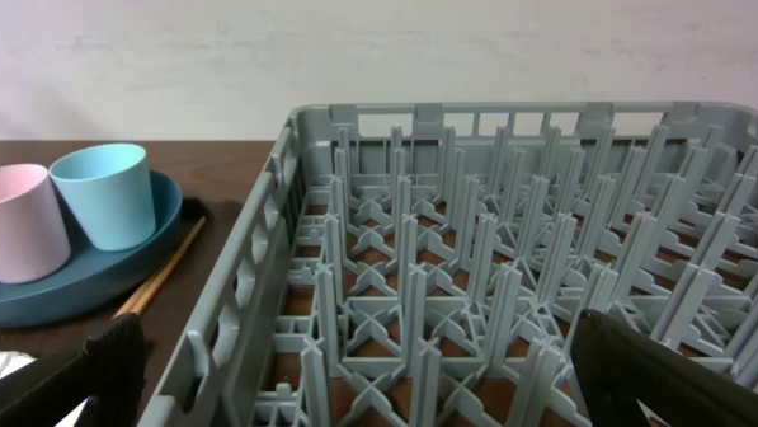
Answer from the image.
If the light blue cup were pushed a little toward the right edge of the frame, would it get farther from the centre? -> no
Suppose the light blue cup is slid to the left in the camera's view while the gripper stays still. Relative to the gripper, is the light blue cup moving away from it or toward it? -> away from it
